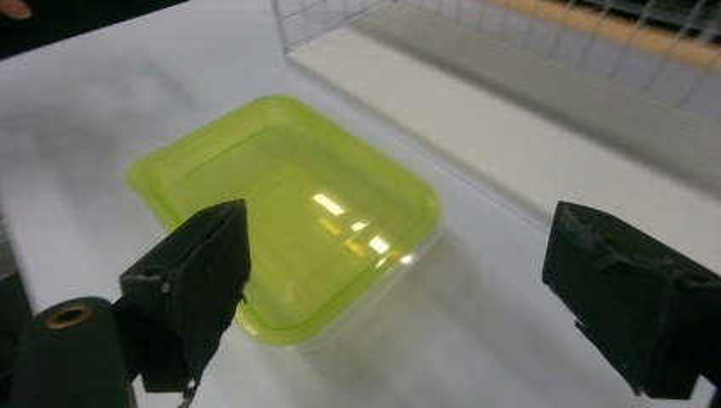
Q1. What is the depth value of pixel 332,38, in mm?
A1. 368 mm

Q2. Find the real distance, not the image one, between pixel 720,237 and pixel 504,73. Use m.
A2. 0.185 m

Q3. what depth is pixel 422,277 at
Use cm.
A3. 21.1 cm

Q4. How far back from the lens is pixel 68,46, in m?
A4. 0.416 m

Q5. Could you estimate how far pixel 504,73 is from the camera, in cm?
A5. 31.2 cm

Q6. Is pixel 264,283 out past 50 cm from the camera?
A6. no

